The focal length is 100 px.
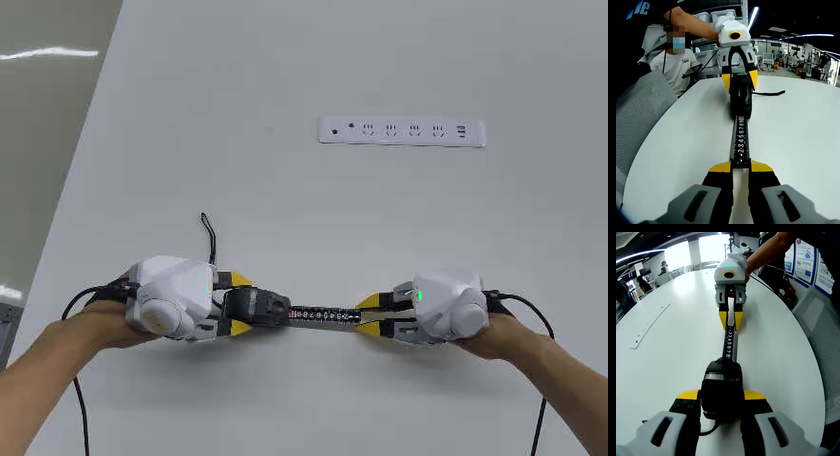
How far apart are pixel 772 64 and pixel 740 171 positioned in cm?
435.6

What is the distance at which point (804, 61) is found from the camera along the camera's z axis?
3.240m

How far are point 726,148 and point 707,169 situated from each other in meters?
0.049

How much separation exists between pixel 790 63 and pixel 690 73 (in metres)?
4.945

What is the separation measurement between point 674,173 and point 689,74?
2.864 feet

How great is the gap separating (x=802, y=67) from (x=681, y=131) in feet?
17.181

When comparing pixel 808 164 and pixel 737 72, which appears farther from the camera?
pixel 737 72

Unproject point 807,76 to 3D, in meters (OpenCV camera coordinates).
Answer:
(3.378, -1.624, 3.046)

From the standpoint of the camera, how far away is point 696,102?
1.034 ft

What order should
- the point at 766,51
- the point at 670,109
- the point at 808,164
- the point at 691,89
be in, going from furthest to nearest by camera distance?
the point at 766,51 > the point at 691,89 > the point at 670,109 > the point at 808,164

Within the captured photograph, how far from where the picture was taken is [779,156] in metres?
0.129

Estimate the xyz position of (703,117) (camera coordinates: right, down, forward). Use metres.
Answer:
(-0.062, 0.013, 0.243)

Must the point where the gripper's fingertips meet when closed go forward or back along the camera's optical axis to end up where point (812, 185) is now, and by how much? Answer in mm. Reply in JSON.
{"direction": "back", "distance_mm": 51}

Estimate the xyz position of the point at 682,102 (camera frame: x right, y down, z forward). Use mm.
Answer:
(-168, -35, 334)

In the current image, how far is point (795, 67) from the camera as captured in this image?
141.34 inches

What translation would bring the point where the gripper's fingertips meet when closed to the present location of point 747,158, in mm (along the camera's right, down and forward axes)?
(4, -1, 2)

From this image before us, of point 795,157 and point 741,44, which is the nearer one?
point 795,157

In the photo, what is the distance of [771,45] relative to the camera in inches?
177.13

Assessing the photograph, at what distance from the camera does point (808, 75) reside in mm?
3017

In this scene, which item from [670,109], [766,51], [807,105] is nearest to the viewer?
[807,105]

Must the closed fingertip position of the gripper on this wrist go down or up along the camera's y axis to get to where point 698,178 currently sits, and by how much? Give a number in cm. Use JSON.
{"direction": "down", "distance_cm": 3.0}

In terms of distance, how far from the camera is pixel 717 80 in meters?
0.500

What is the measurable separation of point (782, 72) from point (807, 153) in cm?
465.2

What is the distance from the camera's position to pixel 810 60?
2.984 metres

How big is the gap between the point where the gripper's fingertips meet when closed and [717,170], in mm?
55

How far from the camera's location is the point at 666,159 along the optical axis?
0.144m
